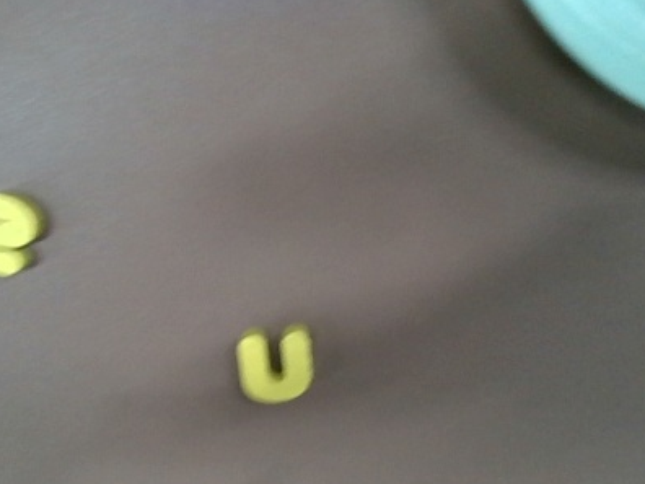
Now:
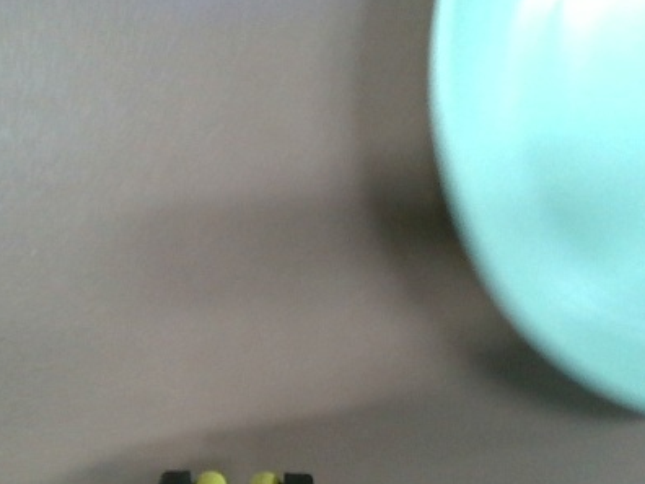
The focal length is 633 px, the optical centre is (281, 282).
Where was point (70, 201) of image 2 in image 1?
[156, 75]
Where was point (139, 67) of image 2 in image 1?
out of view
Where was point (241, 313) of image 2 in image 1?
[325, 146]
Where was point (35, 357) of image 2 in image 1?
[154, 222]
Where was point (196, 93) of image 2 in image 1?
out of view
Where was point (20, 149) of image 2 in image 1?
[104, 37]
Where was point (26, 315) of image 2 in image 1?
[140, 186]
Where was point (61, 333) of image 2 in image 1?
[172, 196]
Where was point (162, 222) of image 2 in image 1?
[238, 76]
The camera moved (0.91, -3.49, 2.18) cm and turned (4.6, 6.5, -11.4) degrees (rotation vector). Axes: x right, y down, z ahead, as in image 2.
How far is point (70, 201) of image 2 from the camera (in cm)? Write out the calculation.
Match in image 1: (156, 75)
Lens distortion: small
Without the rotation = (156, 75) rotated by (-4.6, -6.5, 11.4) degrees = (123, 98)
Parallax in y = 98 - 201 = -103 px
Pixels from centre = 98 - 282 = -184 px
Depth = (focal length * move down - pixels from centre * move ahead) / parallax = (633 * (-3.49) - (-184) * 2.18) / (-103) = (-2209.17 - (-401.12)) / (-103) = -1808.05 / (-103) = 17.6 cm
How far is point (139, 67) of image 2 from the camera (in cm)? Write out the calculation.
Match in image 1: out of view, so can't triangulate
Estimated depth: about 16.9 cm
